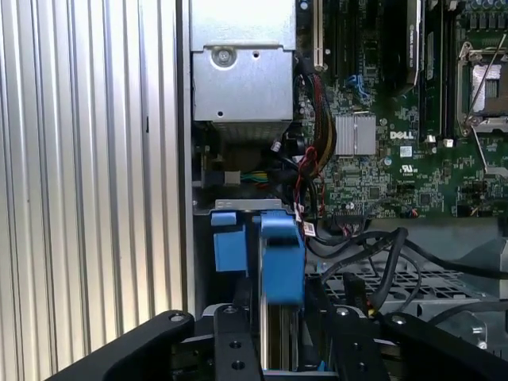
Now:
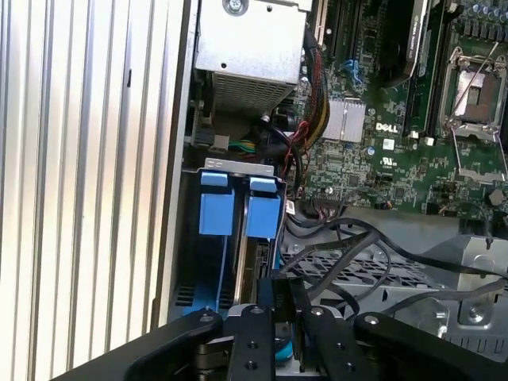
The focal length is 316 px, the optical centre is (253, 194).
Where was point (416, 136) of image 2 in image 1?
[433, 140]
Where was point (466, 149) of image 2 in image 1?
[492, 144]
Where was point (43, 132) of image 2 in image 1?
[78, 185]
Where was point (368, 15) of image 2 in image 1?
[366, 28]
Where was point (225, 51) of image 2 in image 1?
[220, 101]
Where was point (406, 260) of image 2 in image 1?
[442, 268]
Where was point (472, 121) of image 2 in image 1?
[494, 114]
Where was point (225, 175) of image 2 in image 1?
[234, 214]
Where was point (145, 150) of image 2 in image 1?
[169, 189]
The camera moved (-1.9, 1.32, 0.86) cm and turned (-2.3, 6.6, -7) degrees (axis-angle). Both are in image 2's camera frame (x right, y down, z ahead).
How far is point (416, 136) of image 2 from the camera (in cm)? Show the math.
In image 1: (433, 140)
Lens distortion: small
With the camera's turn undone = (433, 140) rotated by (2.3, -6.6, 7) degrees = (394, 149)
Disparity in x = 394 - 416 = -22 px
Pixels from centre = 394 - 253 = 141 px
Depth = (focal length * move right - pixels from centre * move ahead) / disparity = (316 * (-1.9) - 141 * 0.86) / (-22) = (-600.4 - 121.26) / (-22) = -721.66 / (-22) = 32.8 cm
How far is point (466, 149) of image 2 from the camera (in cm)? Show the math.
In image 1: (492, 144)
Lens distortion: small
With the camera's turn undone = (492, 144) rotated by (2.3, -6.6, 7) degrees = (445, 161)
Disparity in x = 445 - 466 = -21 px
Pixels from centre = 445 - 253 = 192 px
Depth = (focal length * move right - pixels from centre * move ahead) / disparity = (316 * (-1.9) - 192 * 0.86) / (-21) = (-600.4 - 165.12) / (-21) = -765.52 / (-21) = 36.5 cm
